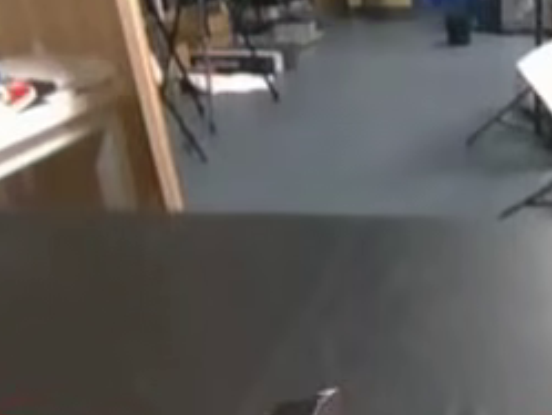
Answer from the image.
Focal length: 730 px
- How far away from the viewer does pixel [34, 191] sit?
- About 141.6 cm.
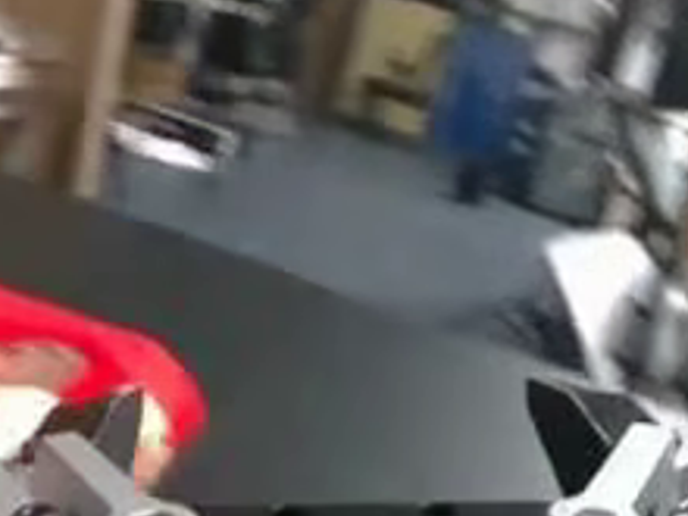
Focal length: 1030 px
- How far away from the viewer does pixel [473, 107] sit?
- About 751.8 cm.
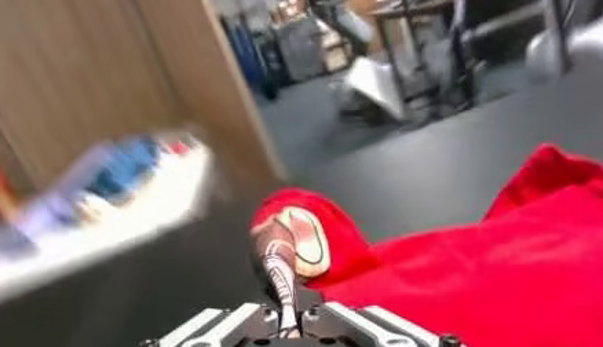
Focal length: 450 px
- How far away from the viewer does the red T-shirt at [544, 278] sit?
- About 25.9 cm.
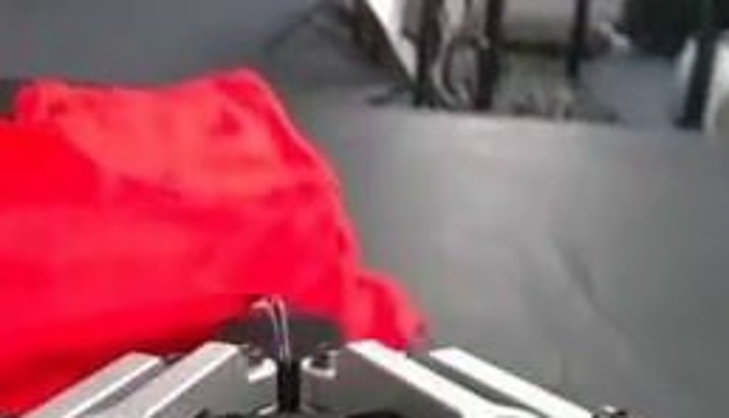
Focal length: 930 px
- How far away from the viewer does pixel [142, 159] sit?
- About 42.5 cm.
